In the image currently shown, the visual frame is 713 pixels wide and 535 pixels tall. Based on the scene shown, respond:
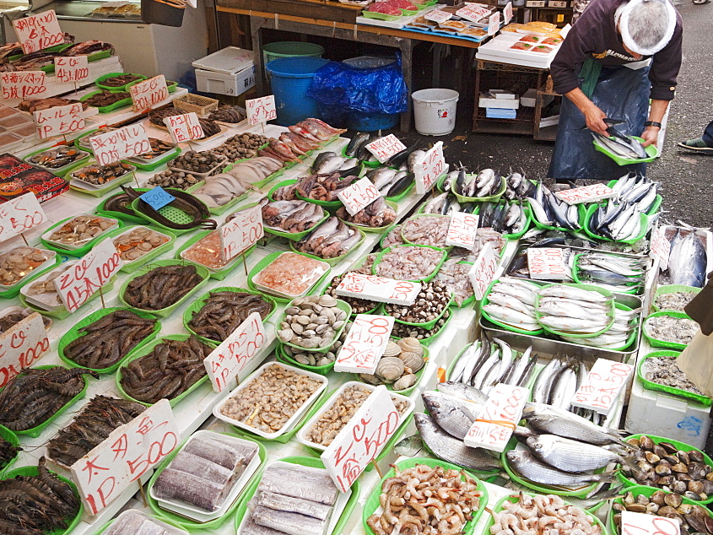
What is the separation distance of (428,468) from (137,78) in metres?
5.45

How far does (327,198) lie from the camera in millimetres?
4609

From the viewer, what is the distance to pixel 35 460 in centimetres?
283

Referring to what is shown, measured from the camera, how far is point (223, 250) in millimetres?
3780

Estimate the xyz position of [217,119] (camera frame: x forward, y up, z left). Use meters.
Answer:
(5.97, 1.37, 1.29)

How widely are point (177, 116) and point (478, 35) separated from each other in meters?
3.71

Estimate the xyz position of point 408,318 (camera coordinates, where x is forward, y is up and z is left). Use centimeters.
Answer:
(355, -28, -28)

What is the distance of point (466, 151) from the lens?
7.75m

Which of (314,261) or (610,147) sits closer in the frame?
(314,261)

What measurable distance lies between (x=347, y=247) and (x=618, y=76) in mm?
2527

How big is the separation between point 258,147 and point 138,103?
4.52 ft

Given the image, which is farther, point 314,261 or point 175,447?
point 314,261

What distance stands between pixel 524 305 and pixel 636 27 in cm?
216

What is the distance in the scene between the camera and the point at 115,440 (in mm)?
2386

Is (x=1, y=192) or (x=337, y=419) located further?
(x=1, y=192)

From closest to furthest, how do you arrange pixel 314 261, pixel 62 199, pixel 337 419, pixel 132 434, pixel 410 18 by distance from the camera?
pixel 132 434 < pixel 337 419 < pixel 314 261 < pixel 62 199 < pixel 410 18

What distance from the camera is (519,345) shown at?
12.2 feet

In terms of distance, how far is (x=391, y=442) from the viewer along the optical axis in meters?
2.92

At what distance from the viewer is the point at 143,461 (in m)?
2.55

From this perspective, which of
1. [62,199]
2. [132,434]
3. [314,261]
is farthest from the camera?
[62,199]

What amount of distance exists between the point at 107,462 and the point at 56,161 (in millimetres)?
3454

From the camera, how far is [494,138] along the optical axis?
26.4 feet

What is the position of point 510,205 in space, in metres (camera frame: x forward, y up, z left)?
(4.63, 0.44, -1.08)
